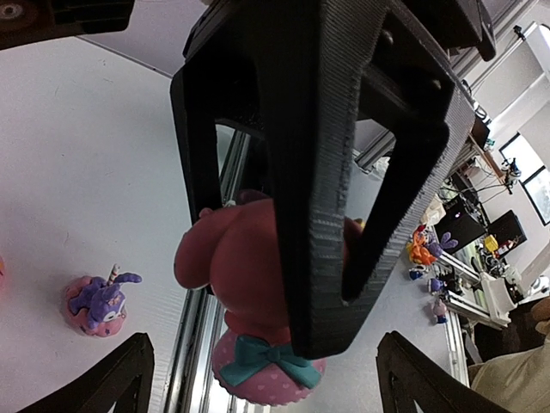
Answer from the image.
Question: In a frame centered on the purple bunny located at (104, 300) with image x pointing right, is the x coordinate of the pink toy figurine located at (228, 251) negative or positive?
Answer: positive

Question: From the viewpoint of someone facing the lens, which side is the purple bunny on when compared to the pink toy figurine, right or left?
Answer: right

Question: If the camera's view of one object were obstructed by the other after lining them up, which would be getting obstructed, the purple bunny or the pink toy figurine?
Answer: the purple bunny

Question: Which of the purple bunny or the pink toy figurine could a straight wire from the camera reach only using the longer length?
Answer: the purple bunny

